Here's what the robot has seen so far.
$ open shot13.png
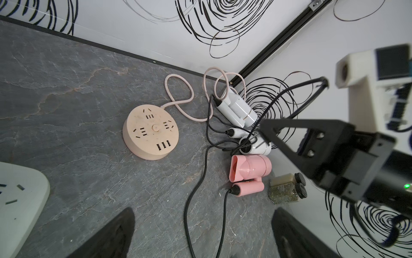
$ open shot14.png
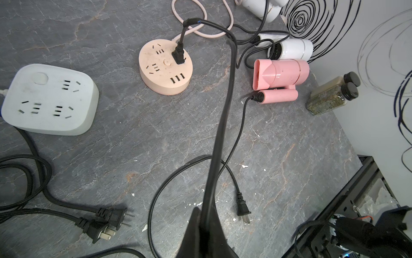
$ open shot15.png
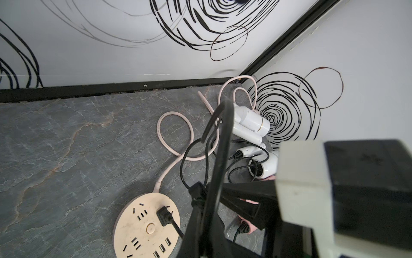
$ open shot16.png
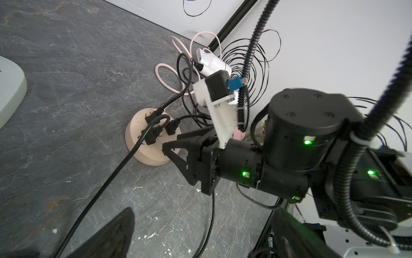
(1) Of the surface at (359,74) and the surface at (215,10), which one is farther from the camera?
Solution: surface at (215,10)
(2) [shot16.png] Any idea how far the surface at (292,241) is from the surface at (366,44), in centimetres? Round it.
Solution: 67
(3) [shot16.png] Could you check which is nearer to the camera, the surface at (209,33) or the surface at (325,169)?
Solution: surface at (325,169)
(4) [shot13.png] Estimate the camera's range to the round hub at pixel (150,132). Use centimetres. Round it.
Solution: 29
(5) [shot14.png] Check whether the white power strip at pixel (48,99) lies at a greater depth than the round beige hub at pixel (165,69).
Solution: No.
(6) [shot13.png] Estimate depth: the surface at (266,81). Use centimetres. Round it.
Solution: 66
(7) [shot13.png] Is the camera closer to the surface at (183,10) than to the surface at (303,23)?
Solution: Yes.
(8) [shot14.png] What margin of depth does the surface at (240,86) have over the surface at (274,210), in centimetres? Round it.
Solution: 6
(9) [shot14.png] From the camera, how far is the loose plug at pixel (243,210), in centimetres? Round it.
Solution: 28
